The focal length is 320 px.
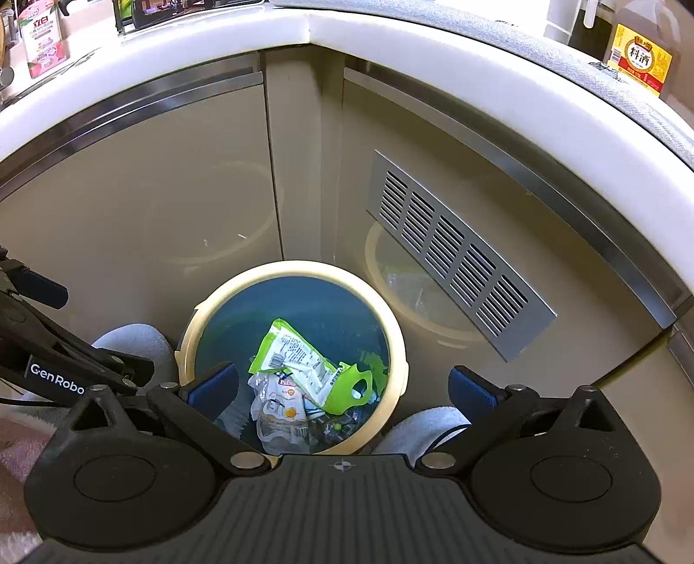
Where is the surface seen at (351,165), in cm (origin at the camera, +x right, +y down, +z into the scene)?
(1.0, -14.3, 36.2)

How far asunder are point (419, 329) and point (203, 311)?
0.291 metres

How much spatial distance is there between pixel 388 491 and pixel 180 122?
0.350 meters

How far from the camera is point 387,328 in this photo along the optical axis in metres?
0.409

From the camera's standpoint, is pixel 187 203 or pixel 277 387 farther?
pixel 277 387

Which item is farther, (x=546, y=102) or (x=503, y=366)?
(x=503, y=366)

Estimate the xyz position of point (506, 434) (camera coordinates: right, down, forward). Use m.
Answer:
(0.041, 0.036, 0.066)

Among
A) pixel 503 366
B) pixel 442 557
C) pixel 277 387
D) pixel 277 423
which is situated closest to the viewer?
pixel 442 557

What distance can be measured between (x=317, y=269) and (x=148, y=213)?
243 millimetres

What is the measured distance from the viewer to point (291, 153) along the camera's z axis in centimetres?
38.8

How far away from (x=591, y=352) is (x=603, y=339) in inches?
0.67

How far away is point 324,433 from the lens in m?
0.481

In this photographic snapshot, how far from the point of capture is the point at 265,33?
0.240 meters

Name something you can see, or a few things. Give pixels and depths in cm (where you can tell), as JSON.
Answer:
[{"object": "pink-labelled carton", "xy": [41, 34]}, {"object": "metal vent grille", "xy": [456, 256], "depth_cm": 27.6}, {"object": "yellow-labelled bottle", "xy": [638, 57]}]

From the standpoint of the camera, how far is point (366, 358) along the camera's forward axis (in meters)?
0.507

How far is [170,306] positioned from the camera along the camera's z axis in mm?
451

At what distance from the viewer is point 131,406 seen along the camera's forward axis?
0.239 ft

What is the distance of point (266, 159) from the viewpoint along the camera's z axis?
14.66 inches
